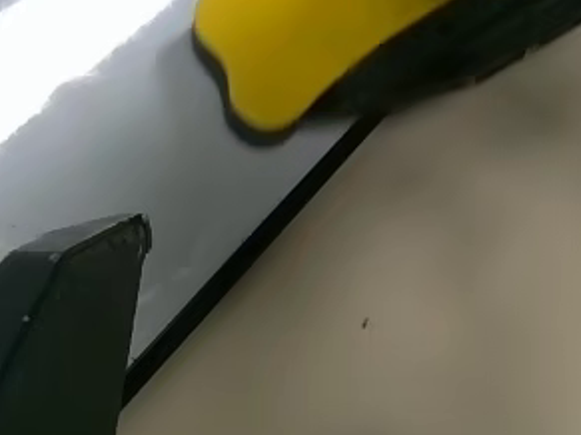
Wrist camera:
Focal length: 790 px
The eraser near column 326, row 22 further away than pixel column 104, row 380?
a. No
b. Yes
b
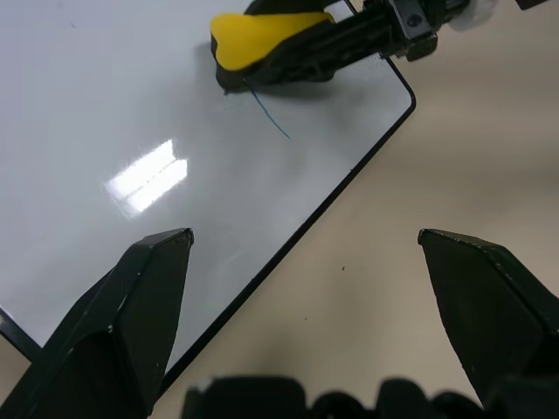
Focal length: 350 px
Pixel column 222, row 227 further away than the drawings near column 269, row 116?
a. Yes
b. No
b
